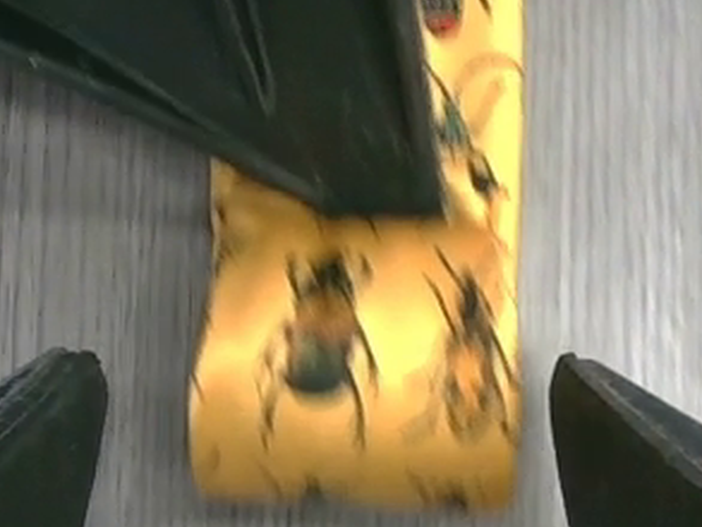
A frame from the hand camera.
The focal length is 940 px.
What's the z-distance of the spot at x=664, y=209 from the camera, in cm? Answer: 16.9
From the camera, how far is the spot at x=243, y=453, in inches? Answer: 5.1
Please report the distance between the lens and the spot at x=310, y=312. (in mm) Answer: 132
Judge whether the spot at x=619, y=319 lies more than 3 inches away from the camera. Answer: yes
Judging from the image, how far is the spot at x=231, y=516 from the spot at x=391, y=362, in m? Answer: 0.051
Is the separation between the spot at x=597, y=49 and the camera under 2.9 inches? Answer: no
